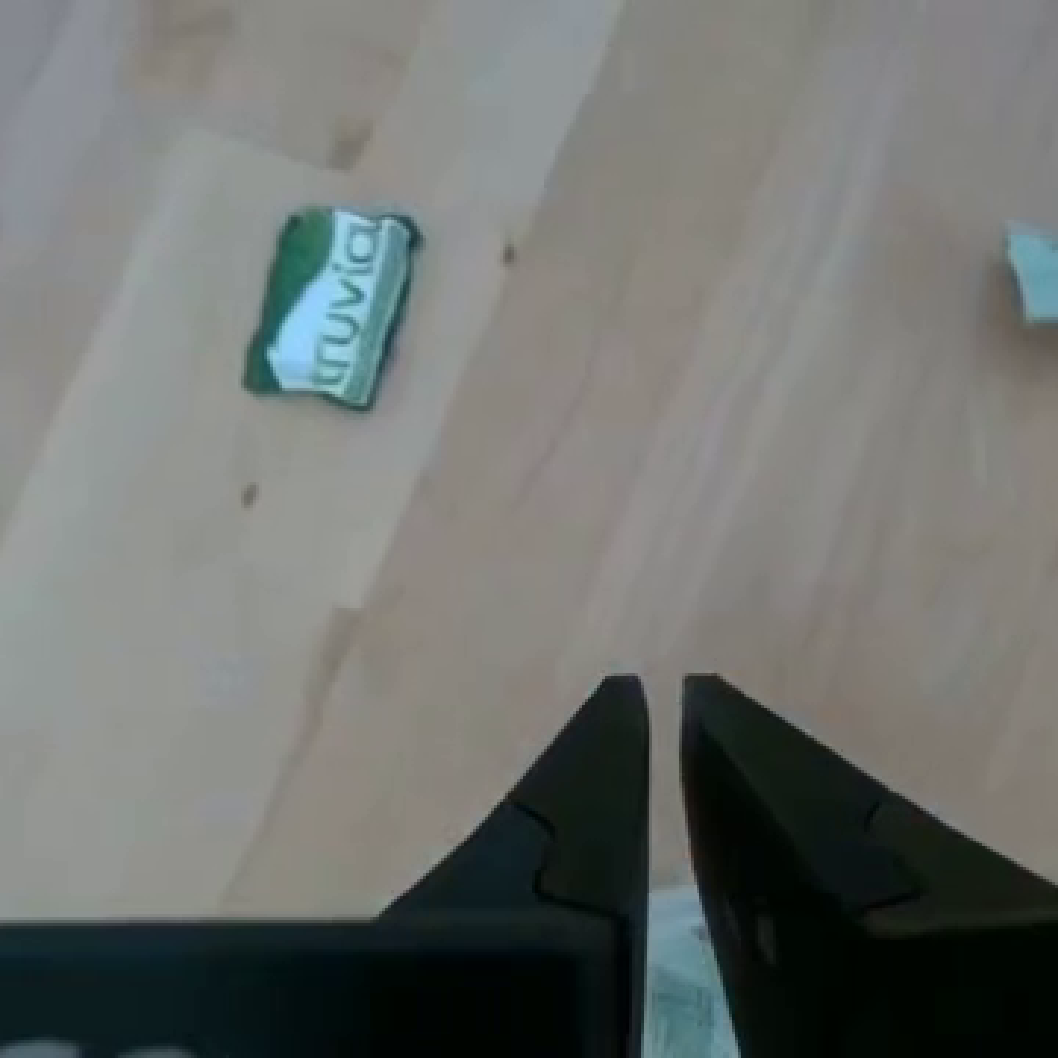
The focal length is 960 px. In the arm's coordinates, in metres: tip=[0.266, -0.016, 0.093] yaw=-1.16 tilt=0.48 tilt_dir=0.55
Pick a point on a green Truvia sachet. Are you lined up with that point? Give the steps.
Green Truvia sachet: at (333, 304)
Going straight down, the gripper lands at: (646, 683)
Error right in the image ≈ -0.071 m
Error up in the image ≈ 0.085 m
Image right, in the arm's axes = (cos(yaw), sin(yaw)) = (cos(-1.16), sin(-1.16)) = (0.399, -0.917)
Image up, in the arm's axes = (-sin(yaw), cos(yaw)) = (0.917, 0.399)
Move = error right × image right + error up × image up = -0.071 × (0.399, -0.917) + 0.085 × (0.917, 0.399) = (0.050, 0.099) m
Goal = tip + move = (0.266, -0.016) + (0.050, 0.099) = (0.316, 0.083) m
Length of the move = √(0.050² + 0.099²) = 0.111 m
Lined up (within 0.02 m)? 0.111 ≥ 0.02, so no
